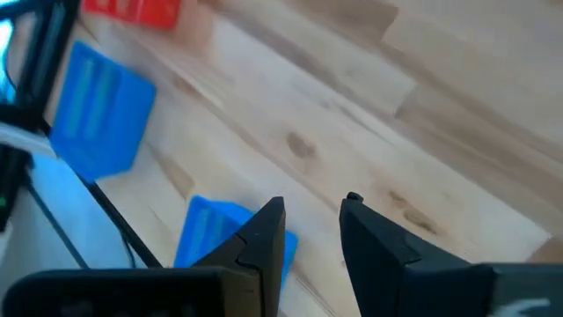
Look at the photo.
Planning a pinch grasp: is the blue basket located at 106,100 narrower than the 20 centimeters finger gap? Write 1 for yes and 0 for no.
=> 1
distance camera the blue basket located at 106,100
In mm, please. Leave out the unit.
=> 361
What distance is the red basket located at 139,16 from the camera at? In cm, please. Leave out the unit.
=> 32.7
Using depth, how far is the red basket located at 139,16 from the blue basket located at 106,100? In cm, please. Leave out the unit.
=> 11.4
